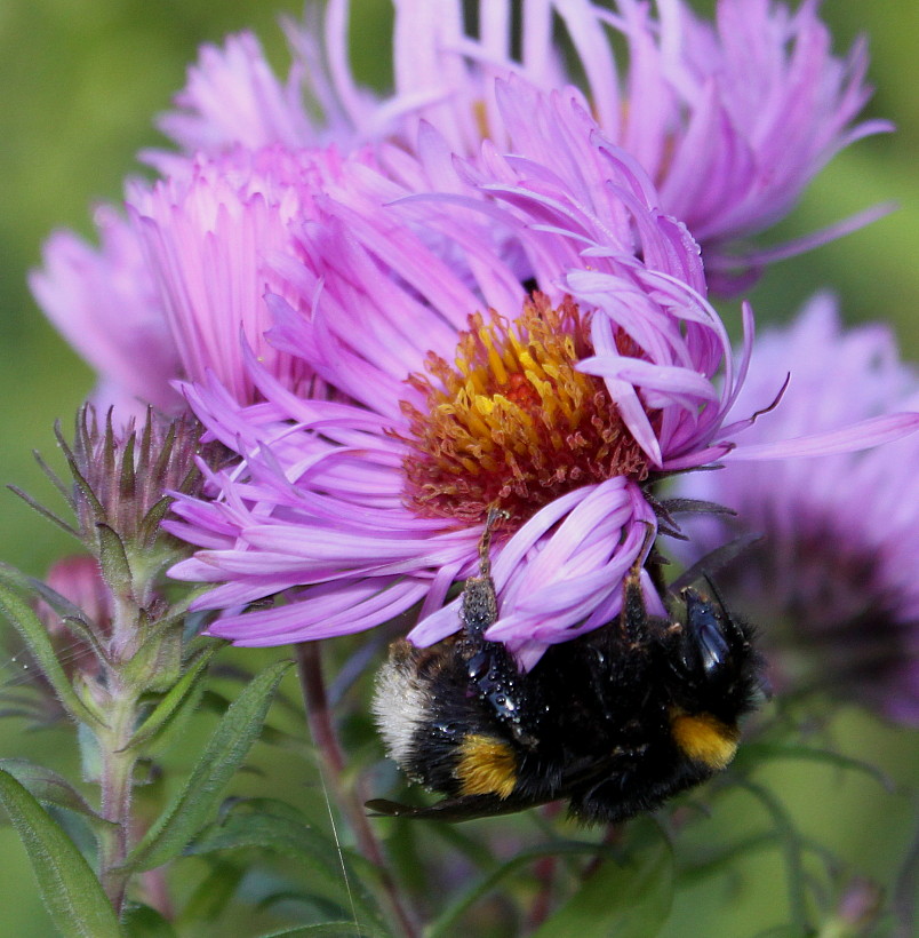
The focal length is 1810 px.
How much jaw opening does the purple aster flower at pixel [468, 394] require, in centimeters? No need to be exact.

Close to 3 cm.

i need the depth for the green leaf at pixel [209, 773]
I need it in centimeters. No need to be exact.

Looks like 8 cm.

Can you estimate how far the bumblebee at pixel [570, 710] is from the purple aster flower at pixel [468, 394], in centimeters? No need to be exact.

Looks like 2 cm.

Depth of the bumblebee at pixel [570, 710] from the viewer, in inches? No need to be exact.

The camera is 3 in from the bumblebee at pixel [570, 710].

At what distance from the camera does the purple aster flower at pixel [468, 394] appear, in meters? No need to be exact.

Around 0.10 m.

